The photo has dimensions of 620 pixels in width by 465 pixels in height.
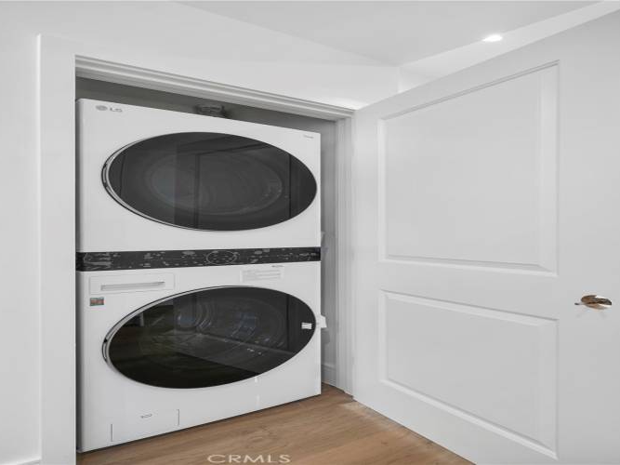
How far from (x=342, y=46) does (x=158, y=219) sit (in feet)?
4.64

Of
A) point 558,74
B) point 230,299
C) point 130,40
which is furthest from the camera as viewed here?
point 230,299

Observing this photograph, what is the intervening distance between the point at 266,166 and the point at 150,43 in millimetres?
794

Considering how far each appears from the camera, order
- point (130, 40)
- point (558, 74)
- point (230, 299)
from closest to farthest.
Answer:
point (558, 74) < point (130, 40) < point (230, 299)

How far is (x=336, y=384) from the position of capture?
9.42 ft

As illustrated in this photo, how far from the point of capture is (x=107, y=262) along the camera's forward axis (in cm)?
195

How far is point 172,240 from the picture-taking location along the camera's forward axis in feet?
6.97

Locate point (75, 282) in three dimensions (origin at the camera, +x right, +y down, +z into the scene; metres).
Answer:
(-0.98, 0.21, 1.89)

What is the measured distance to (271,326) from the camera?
8.05 ft

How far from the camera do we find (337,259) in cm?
284

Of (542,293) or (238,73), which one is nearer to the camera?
(542,293)

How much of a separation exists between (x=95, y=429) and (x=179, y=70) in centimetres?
162

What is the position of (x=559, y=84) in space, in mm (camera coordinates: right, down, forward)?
(876, -522, 1625)

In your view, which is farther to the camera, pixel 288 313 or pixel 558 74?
pixel 288 313

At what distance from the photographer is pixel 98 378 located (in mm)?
1942

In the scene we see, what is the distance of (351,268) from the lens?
8.81 ft

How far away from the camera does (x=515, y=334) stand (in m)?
1.77

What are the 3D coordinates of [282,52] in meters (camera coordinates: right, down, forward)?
(-0.15, -0.94, 2.38)

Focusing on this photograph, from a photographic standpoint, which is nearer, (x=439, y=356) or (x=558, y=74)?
(x=558, y=74)

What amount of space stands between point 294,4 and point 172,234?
1200 mm

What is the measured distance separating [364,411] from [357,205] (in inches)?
44.4

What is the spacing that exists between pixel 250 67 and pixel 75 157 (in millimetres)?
929

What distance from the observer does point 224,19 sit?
7.19 ft
